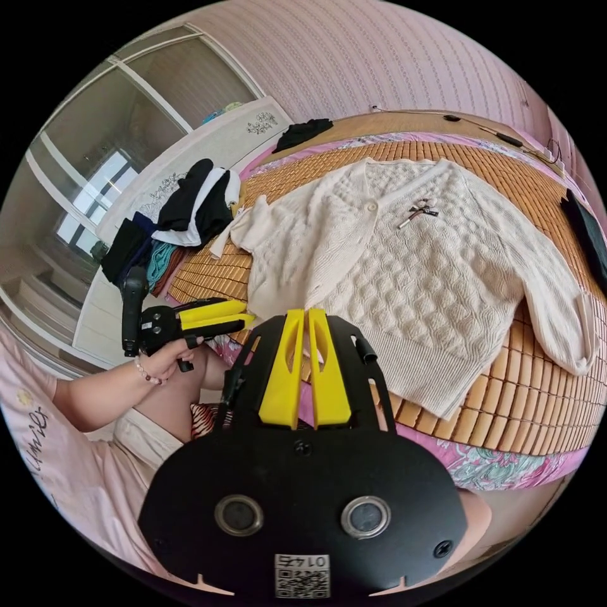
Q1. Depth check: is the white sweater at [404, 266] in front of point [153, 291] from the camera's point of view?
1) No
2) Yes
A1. 2

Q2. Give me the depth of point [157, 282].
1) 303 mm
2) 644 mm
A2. 2

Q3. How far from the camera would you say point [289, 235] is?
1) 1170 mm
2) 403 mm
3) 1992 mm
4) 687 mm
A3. 2

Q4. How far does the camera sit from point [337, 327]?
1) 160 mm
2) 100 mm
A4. 2

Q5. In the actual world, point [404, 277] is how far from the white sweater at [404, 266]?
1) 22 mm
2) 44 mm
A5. 1

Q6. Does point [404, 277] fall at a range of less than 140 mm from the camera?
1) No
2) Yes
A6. 1

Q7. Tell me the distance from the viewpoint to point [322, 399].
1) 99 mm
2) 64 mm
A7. 2

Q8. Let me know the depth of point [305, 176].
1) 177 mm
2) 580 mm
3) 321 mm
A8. 2

